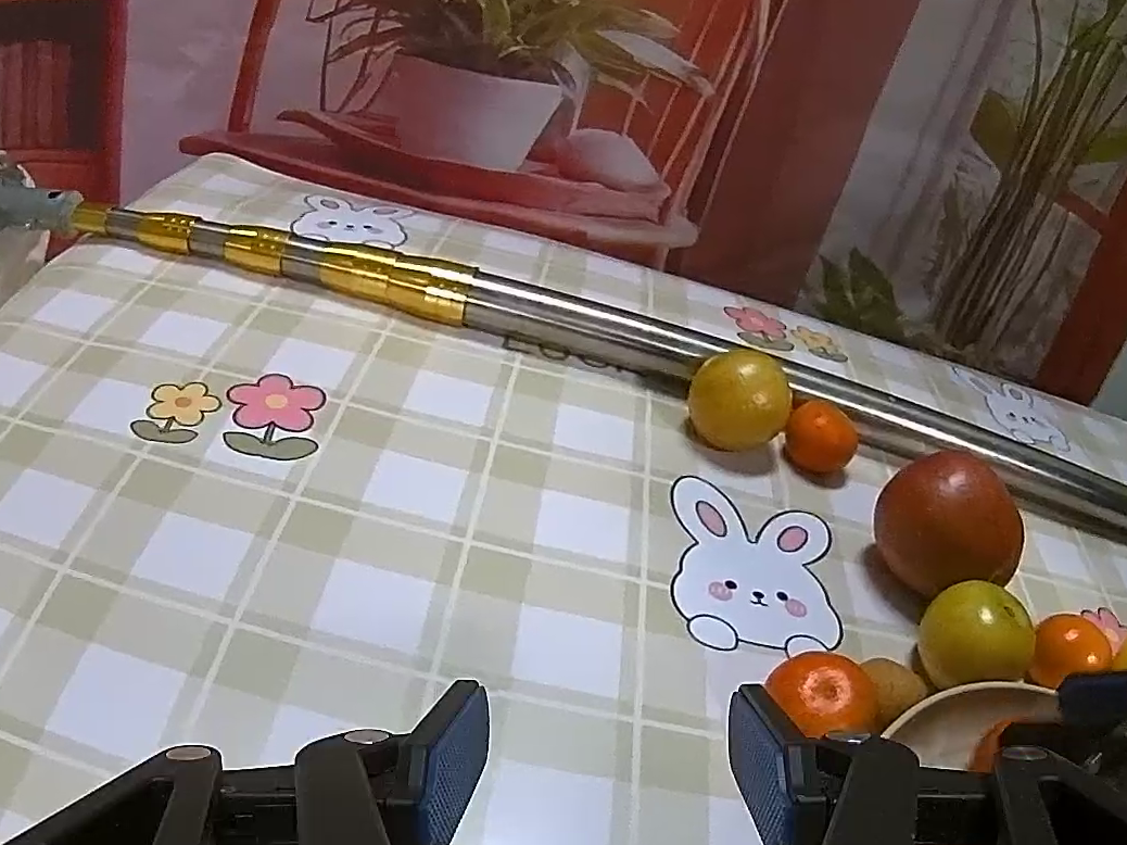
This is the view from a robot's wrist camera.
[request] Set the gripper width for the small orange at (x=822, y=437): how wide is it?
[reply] Approx. 3.6 cm
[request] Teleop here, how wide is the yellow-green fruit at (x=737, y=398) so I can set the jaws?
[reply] Approx. 4.8 cm
